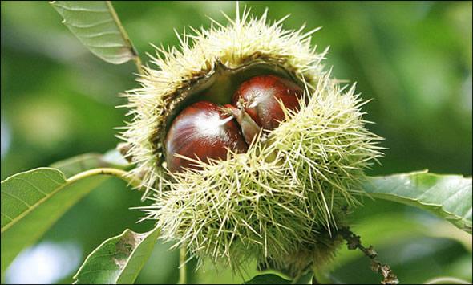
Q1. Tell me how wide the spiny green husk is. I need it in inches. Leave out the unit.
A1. 3.2

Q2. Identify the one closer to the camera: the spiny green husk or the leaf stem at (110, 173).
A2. spiny green husk

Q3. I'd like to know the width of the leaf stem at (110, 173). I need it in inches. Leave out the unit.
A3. 0.1

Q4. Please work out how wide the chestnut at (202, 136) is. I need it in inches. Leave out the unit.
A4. 0.9

